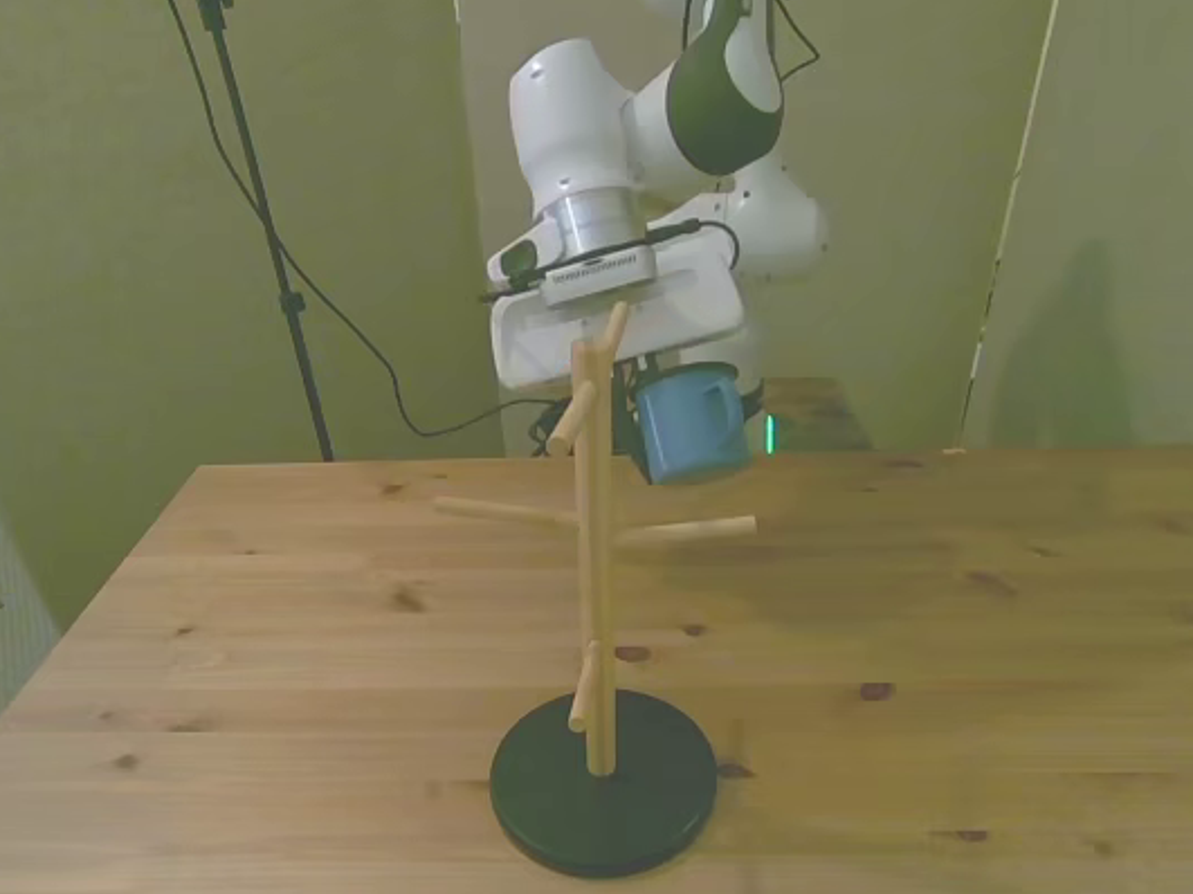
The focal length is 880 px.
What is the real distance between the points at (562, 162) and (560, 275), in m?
0.08
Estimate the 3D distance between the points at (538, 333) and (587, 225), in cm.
9.0
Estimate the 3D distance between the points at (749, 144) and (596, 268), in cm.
15.1
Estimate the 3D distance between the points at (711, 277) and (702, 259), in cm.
1.6
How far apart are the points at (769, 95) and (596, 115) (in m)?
0.13
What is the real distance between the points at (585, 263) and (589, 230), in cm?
2.6
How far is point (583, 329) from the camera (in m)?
0.69
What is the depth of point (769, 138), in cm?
68.5
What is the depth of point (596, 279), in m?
0.69
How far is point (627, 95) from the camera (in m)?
0.74
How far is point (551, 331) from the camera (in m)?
0.70
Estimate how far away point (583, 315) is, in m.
0.69
